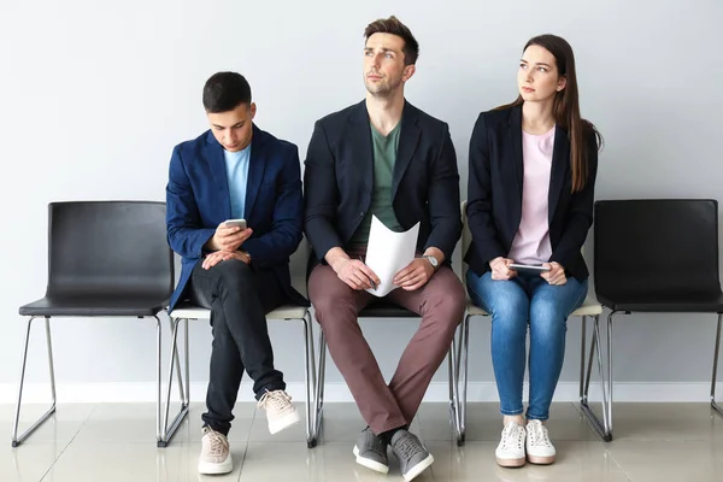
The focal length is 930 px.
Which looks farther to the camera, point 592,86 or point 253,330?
point 592,86

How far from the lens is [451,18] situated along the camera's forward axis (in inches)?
151

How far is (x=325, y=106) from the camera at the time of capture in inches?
153

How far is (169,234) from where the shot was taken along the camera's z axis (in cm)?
343

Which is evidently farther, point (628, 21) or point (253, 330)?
point (628, 21)

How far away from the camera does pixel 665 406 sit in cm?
396

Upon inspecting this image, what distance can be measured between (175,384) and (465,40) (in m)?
1.91

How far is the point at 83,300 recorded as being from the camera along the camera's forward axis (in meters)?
3.55

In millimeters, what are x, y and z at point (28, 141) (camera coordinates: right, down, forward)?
(-1398, -417, 3891)

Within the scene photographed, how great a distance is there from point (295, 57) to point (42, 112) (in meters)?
1.08

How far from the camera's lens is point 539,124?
3541 mm

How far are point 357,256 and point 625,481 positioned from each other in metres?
1.24

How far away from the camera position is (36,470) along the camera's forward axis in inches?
126

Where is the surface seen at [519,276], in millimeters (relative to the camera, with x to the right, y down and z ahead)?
(588, 132, 3443)

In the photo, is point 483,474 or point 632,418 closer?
point 483,474

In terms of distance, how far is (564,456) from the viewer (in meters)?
3.34

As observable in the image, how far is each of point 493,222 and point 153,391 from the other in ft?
5.37

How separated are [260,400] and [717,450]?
170 cm

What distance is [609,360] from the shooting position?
3.54 metres

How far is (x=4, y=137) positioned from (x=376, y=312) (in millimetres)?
1781

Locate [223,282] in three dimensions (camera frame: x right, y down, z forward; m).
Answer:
(-0.48, 0.14, 3.20)
